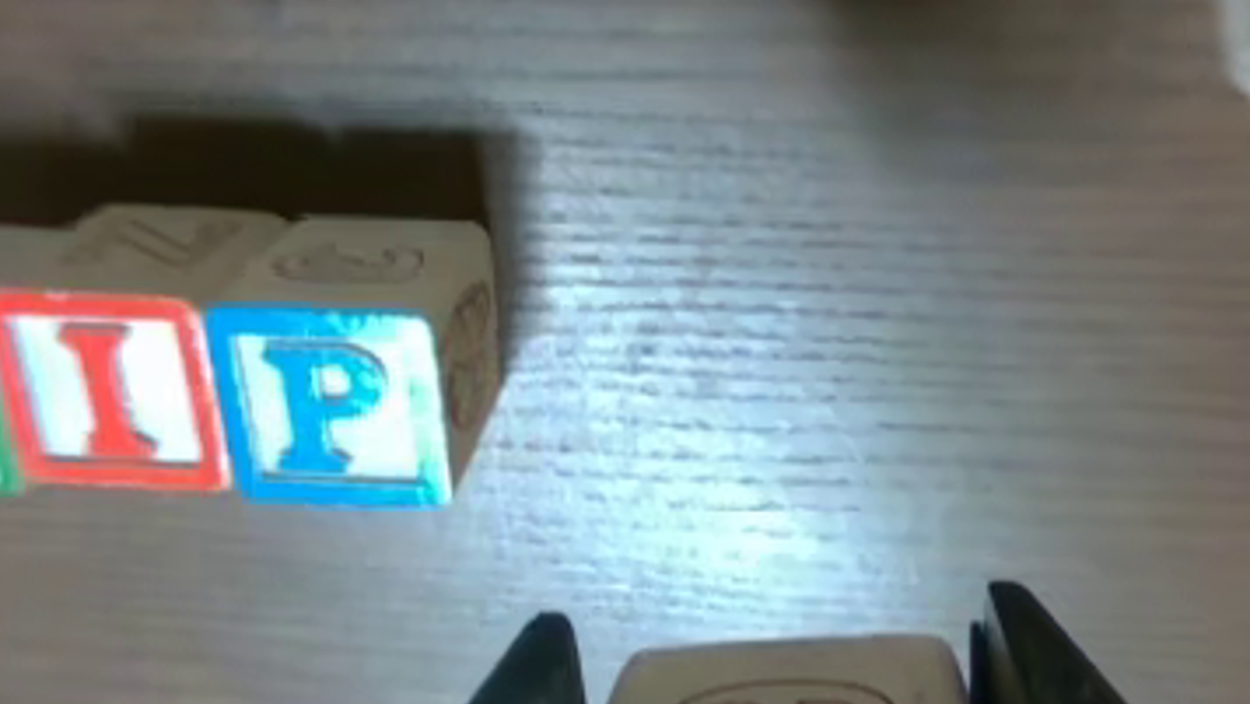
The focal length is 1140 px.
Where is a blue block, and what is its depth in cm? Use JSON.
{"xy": [327, 373], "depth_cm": 14.6}
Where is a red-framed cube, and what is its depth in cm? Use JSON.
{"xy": [96, 355], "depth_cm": 14.7}
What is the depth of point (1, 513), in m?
0.20
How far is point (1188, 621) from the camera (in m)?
0.19
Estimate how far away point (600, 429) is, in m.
0.18
